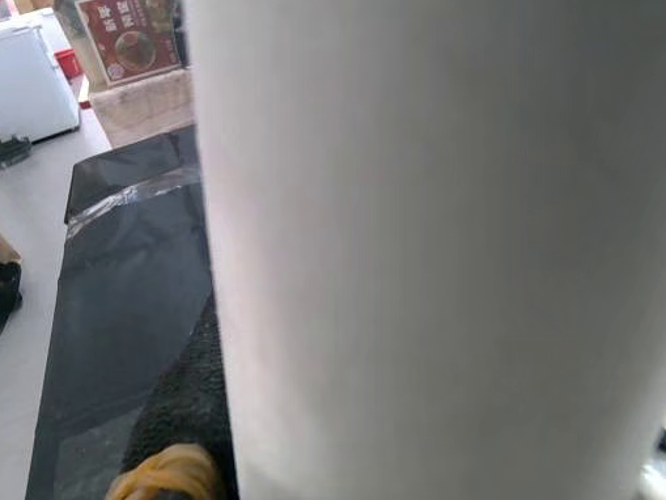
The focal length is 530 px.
**Question:** How distant is the leg at (457,237) from the point at (55,419)? A rough figure will do. Reply in plain English.
**Answer:** The Euclidean distance from the point at (55,419) to the leg at (457,237) measures 359 millimeters.

**Question:** Find which of the leg at (457,237) and the point at (106,368) lies farther from the camera. Reply in plain English.
**Answer:** Comparing how far the leg at (457,237) and the point at (106,368) are from the camera, the farther is the point at (106,368).

**Question:** Which has the larger depth value, the point at (96,444) or the point at (393,149)? Reply in plain English.
**Answer:** Given the point at (96,444) and the point at (393,149), the farther one from the lens is the point at (96,444).

**Question:** Assess if the point at (278,177) is at a larger distance from the camera than the point at (55,419).
**Answer:** no

**Question:** Work out how far the point at (261,46) is from the camera's viewpoint. A rough figure will do. Reply in plain English.
**Answer:** The z-distance from the camera to the point at (261,46) is 48 millimeters.

**Question:** what is distance of the point at (344,322) to the camera
A rough figure will do. Reply in plain English.
**Answer:** The estimated depth of the point at (344,322) from the camera is 54 millimeters.

